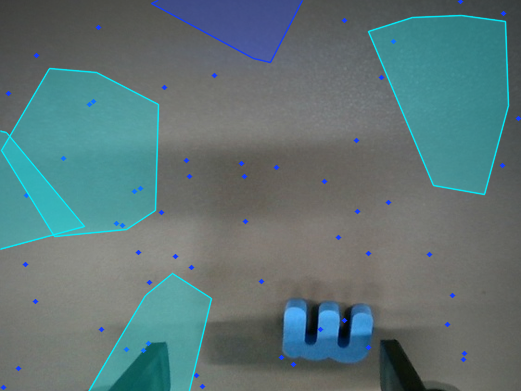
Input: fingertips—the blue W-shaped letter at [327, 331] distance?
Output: 0.030 metres.
